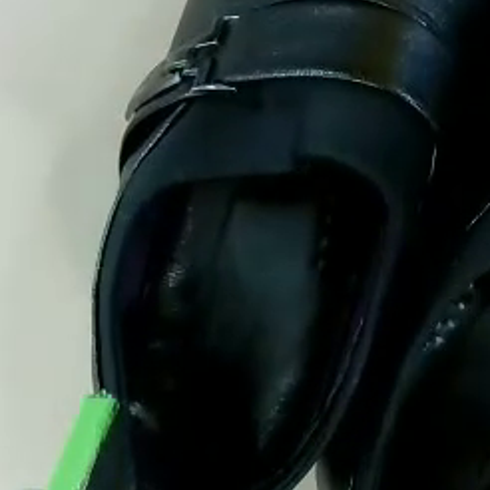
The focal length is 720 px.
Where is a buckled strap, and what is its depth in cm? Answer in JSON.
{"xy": [357, 42], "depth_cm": 15.3}
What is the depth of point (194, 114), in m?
0.16
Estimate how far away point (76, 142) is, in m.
0.25
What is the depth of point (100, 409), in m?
0.12
